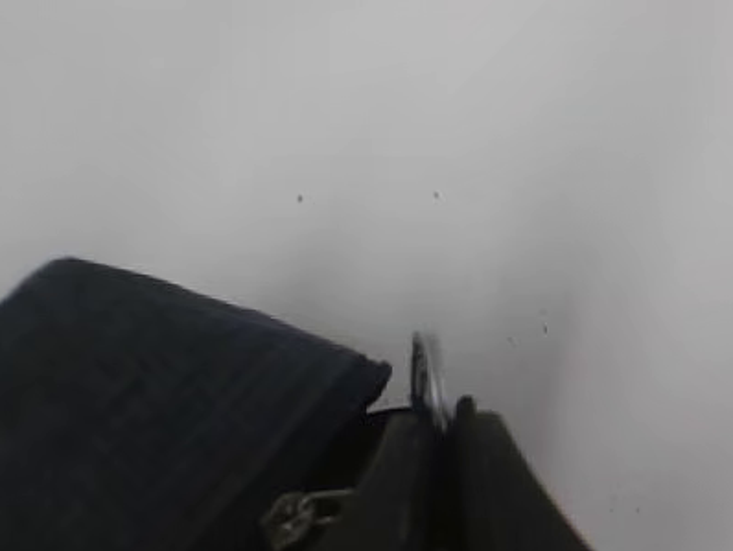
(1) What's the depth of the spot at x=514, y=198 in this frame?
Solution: 13.4 inches
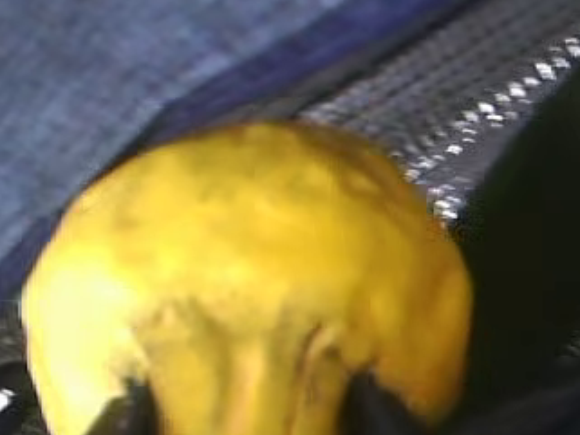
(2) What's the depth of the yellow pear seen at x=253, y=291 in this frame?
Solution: 4.1 inches
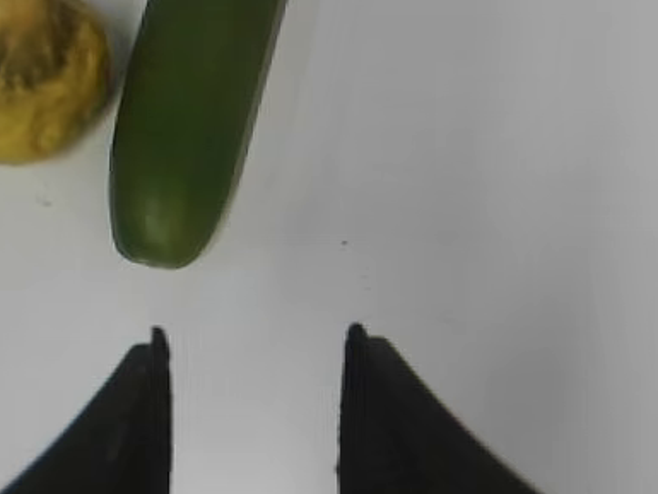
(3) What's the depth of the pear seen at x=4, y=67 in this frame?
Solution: 10.4 inches
